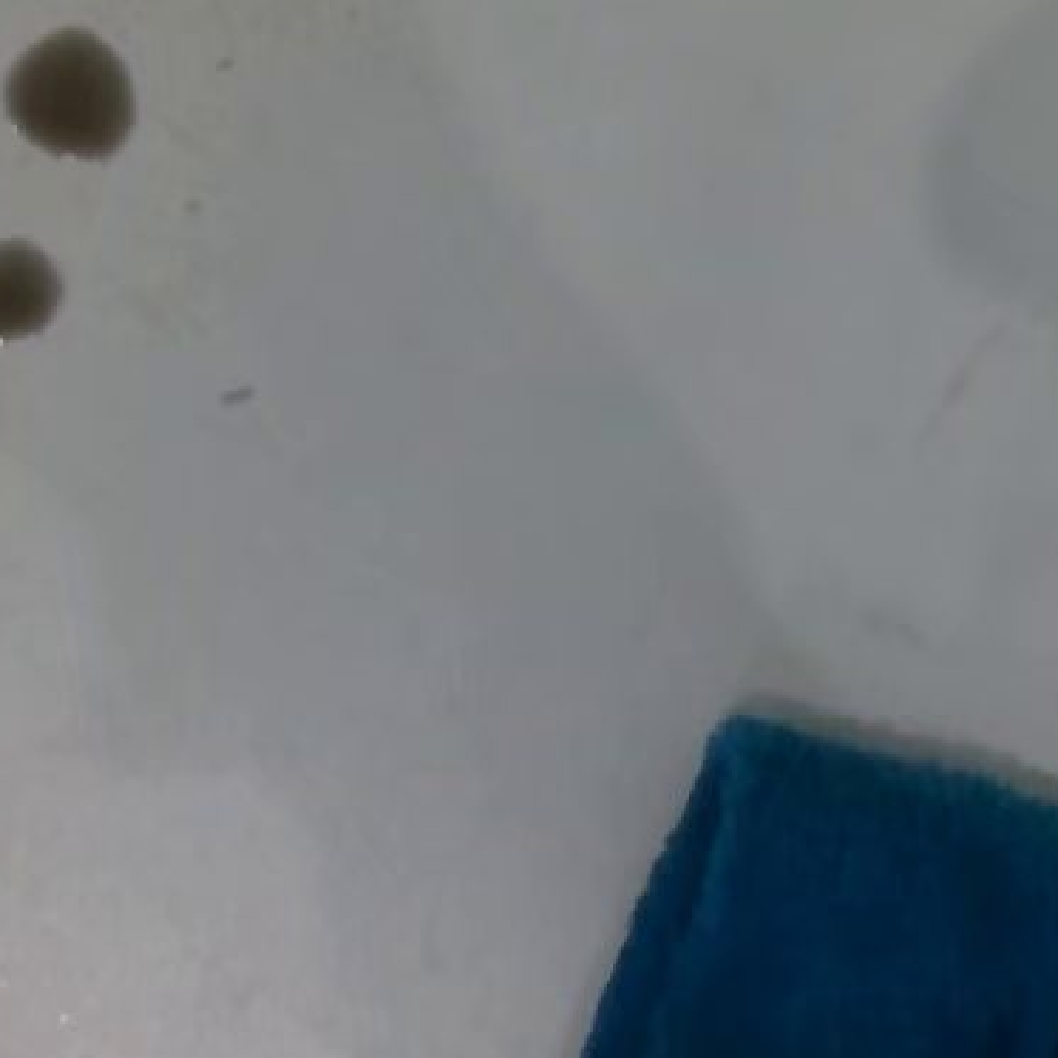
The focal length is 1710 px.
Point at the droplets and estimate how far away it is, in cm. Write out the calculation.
Location: (66, 95)
Edge pixels: (28, 52), (120, 144)
Span in pixels = √((120 - 28)² + (144 - 52)²) = 130 px
Real span ≈ 1.5 cm
Distance from the camera = focal length × real span / span in pixels = 1710 × 1.5 / 130 = 19.7 cm
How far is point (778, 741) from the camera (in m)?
0.194
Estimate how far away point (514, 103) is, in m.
0.201
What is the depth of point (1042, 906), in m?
0.192
